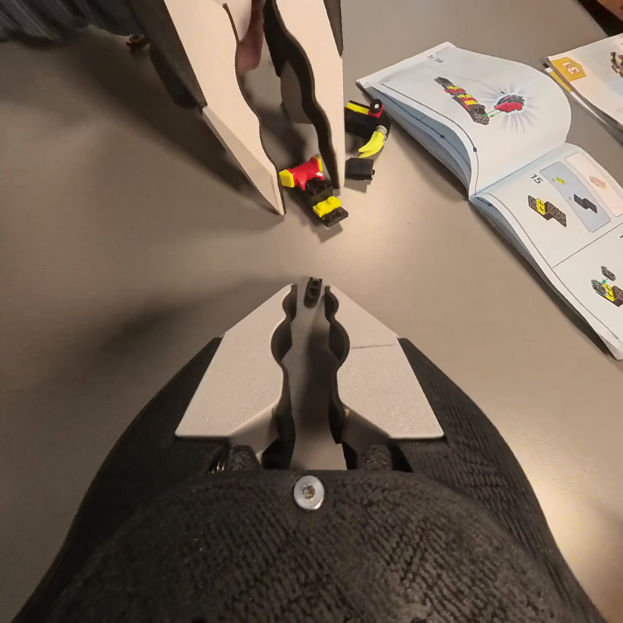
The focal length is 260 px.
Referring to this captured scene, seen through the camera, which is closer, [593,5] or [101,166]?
[101,166]

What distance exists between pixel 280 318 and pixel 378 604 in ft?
0.270

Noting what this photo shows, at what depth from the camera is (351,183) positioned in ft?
0.594

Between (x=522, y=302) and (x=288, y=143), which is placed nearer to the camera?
(x=522, y=302)

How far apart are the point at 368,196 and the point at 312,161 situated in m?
0.044

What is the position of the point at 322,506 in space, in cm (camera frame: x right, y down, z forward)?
(0.2, 3.6, 4.9)

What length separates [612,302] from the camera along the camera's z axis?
0.527 ft

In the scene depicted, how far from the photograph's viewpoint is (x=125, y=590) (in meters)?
0.039

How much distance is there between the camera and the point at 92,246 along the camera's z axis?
0.156 m

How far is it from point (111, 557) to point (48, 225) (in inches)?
7.70

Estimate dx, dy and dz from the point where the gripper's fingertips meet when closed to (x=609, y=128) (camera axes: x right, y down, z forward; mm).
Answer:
(238, -132, 55)

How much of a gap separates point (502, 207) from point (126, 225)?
0.239 metres

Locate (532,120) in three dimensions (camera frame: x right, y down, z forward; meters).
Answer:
(0.153, -0.132, 0.180)

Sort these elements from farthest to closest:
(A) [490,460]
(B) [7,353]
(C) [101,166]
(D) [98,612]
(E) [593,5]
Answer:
(E) [593,5]
(C) [101,166]
(B) [7,353]
(A) [490,460]
(D) [98,612]

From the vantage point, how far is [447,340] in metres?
0.152

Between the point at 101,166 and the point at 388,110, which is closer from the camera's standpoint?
the point at 101,166

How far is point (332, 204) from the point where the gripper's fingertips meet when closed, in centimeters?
5.5

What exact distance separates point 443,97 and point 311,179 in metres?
0.117

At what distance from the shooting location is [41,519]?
117 mm

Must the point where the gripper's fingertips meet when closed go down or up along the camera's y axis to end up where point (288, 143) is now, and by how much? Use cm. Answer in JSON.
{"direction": "up", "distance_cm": 10.7}

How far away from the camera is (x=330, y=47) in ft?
0.450

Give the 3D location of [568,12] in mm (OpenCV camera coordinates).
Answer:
(250, -290, 254)

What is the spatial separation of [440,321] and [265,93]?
0.211 m

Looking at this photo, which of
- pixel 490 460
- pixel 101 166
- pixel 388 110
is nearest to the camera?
pixel 490 460

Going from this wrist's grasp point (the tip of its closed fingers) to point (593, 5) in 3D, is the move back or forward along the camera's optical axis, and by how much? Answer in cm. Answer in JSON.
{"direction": "forward", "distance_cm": 10.5}

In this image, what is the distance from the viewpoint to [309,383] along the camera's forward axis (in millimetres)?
141

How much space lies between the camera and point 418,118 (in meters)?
0.182
